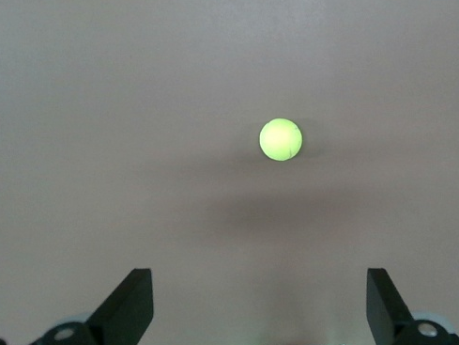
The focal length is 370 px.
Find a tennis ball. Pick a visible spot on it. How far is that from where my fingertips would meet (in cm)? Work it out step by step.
Where the fingertips would meet: at (260, 274), depth ~ 16.4 cm
Tennis ball: at (282, 134), depth ~ 55.0 cm
Ahead = object depth - fingertip depth = 55.0 - 16.4 = 38.6 cm
Right of the fingertips ~ 0.8 cm
Down from the fingertips ~ -6.5 cm
Straight-line distance = sqrt(ahead**2 + right**2 + down**2) = sqrt(38.6**2 + 0.8**2 + (-6.5)**2) = 39.2 cm
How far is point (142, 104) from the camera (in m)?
0.590
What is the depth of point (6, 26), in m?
0.566
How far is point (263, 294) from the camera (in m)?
0.658
